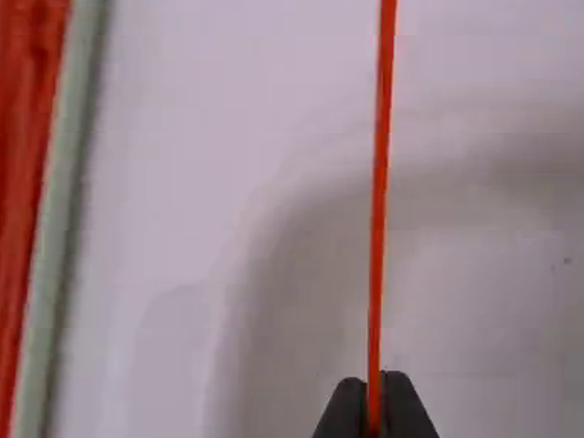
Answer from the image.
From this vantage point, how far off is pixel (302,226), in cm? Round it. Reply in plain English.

From the viewpoint of this photo, pixel (302,226) is 18 centimeters away.

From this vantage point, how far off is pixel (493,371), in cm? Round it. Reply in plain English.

From the viewpoint of this photo, pixel (493,371) is 14 centimeters away.

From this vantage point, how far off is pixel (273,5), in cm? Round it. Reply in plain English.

From the viewpoint of this photo, pixel (273,5) is 19 centimeters away.

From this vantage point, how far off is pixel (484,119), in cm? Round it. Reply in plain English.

From the viewpoint of this photo, pixel (484,119) is 15 centimeters away.

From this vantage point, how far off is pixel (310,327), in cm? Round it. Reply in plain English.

From the viewpoint of this photo, pixel (310,327) is 17 centimeters away.

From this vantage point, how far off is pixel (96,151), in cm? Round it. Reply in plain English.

From the viewpoint of this photo, pixel (96,151) is 23 centimeters away.

